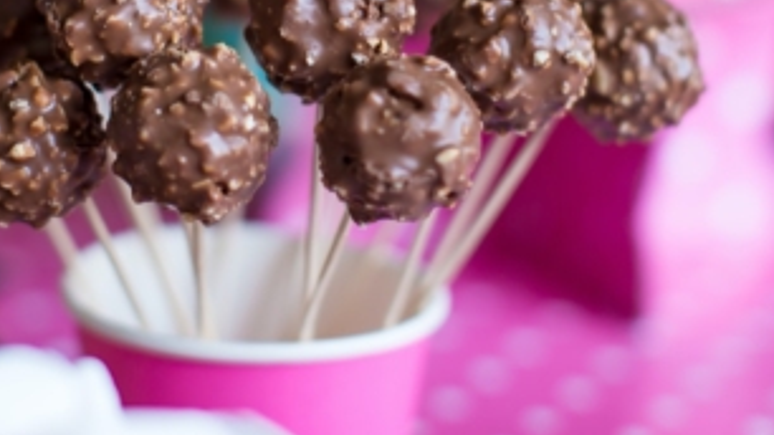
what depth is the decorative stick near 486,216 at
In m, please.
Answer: about 0.540 meters
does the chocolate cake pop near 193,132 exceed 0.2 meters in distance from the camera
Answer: yes
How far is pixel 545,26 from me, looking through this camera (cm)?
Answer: about 49.5 centimeters
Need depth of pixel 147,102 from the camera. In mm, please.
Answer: about 479 millimeters
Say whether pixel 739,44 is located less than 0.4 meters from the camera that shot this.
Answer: no
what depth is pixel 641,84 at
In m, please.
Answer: about 0.520 meters
